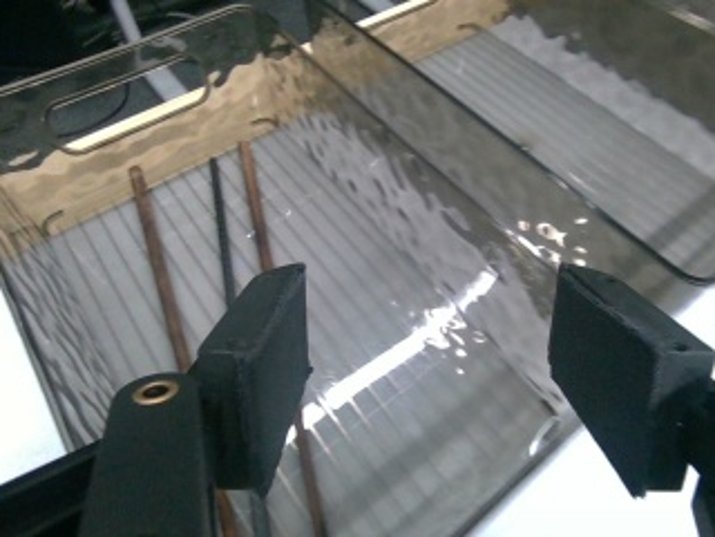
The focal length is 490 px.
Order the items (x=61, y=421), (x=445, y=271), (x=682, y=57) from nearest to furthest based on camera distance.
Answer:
(x=61, y=421) < (x=445, y=271) < (x=682, y=57)

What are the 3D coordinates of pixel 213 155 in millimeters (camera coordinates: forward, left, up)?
(303, 88, 69)

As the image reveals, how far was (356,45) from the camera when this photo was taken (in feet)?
0.847

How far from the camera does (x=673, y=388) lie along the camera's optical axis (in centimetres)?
6.8

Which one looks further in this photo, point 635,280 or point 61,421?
point 635,280

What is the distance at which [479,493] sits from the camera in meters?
0.197

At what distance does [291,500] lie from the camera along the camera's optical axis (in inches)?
7.82

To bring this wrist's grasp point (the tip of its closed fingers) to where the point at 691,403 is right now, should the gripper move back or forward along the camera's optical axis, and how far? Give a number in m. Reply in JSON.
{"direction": "back", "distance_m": 0.044}

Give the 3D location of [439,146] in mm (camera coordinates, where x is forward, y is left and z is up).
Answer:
(242, -41, 61)

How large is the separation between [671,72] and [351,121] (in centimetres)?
20.5

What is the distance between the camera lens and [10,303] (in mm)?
165

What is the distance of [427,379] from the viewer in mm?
223

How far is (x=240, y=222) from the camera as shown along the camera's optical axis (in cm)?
27.5

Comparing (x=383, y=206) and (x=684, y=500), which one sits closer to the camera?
(x=684, y=500)

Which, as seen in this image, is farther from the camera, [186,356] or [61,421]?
[186,356]

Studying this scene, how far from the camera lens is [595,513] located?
0.629 ft

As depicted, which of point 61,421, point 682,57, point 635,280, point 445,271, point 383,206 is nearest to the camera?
point 61,421

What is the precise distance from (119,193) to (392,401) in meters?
0.197

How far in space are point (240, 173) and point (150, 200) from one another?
53 millimetres

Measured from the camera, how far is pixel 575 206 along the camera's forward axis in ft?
0.605

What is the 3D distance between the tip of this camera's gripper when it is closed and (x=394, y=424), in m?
0.117

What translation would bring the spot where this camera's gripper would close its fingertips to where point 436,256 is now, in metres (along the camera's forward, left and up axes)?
(0.117, -0.022, 0.013)

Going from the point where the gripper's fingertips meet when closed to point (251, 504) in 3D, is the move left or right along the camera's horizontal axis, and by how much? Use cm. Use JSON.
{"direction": "left", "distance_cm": 5.9}

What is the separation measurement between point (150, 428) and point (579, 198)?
0.557 feet

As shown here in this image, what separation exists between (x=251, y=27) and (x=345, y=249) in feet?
0.436

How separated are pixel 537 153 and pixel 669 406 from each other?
0.258 meters

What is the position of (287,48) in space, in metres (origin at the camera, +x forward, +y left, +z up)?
(0.252, 0.036, 0.114)
